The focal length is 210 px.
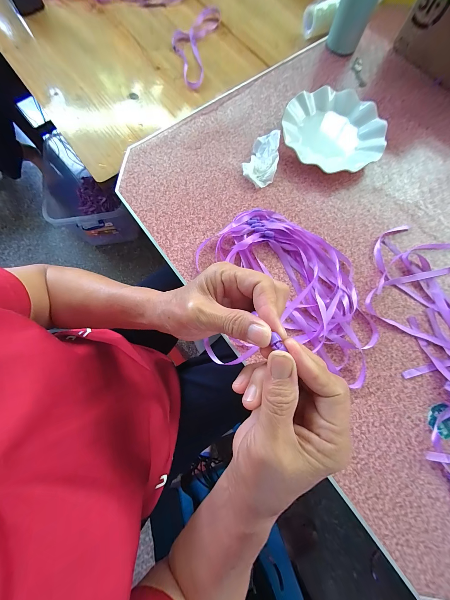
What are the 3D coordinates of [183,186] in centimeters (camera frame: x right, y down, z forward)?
(-7.5, -20.5, 38.7)

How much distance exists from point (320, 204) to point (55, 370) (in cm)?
44.2

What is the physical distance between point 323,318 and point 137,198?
371 mm

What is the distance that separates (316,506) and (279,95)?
1413 mm

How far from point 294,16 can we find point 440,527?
0.982 metres

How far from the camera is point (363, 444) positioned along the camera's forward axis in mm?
299

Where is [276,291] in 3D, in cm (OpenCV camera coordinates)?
(4.3, -0.7, 17.7)

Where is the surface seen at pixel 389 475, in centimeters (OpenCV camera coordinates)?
(22.4, 23.9, 29.2)

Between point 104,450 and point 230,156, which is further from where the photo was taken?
point 230,156

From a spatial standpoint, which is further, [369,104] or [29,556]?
[369,104]

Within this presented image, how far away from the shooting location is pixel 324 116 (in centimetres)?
40.4

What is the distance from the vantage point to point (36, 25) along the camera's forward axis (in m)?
0.537

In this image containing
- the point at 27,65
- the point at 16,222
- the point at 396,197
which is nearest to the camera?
the point at 396,197

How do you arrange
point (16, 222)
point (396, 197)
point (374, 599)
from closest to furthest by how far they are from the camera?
point (396, 197), point (374, 599), point (16, 222)

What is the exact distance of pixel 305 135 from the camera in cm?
39.7

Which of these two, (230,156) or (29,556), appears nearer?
(29,556)

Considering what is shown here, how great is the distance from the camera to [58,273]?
28.9 cm

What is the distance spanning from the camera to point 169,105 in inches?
18.90

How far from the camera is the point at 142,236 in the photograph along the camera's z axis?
3.813ft

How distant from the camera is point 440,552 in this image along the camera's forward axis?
0.900 ft

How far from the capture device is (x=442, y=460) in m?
0.289

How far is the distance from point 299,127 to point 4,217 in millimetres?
1569

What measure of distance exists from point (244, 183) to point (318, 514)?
1290mm
